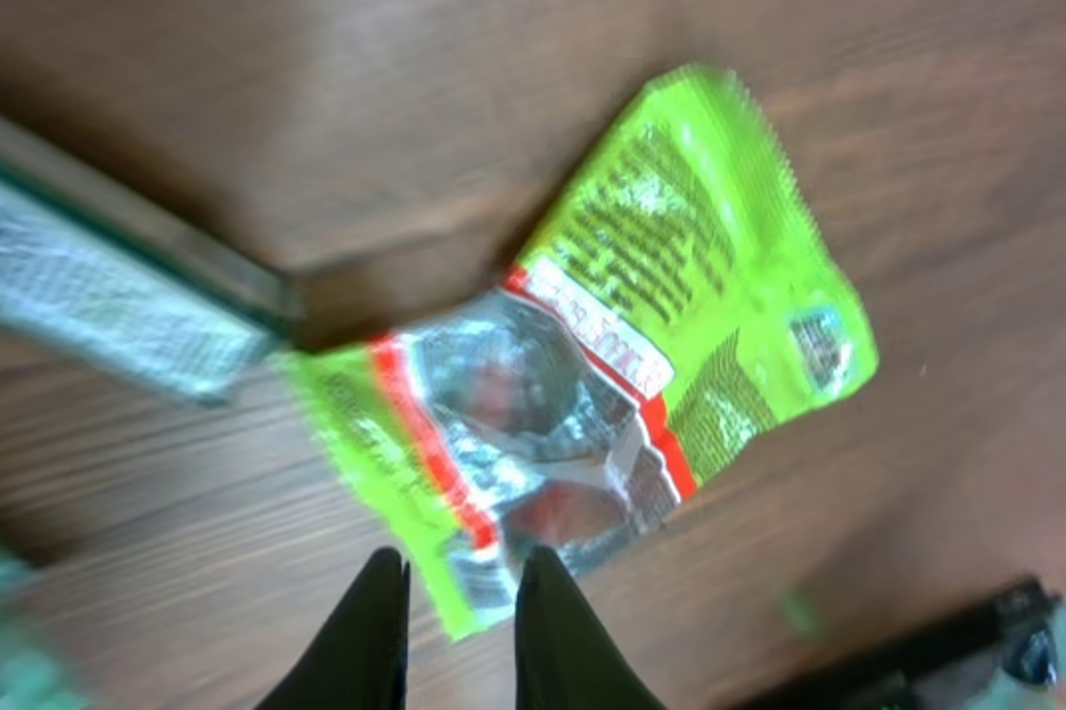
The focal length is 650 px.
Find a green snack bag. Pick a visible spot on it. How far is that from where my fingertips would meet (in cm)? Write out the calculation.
Where the fingertips would meet: at (447, 582), depth ≈ 9.5 cm
Green snack bag: at (537, 414), depth ≈ 19.4 cm
Forward = object depth − fingertip depth = 19.4 − 9.5 = 9.9 cm
Right of the fingertips ≈ 2.6 cm
Down from the fingertips ≈ -1.6 cm
Straight-line distance = √(forward² + right² + down²) = √(9.9² + 2.6² + (-1.6)²) = 10.4 cm
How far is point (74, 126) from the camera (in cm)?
14.6
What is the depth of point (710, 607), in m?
0.330
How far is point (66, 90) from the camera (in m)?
0.142
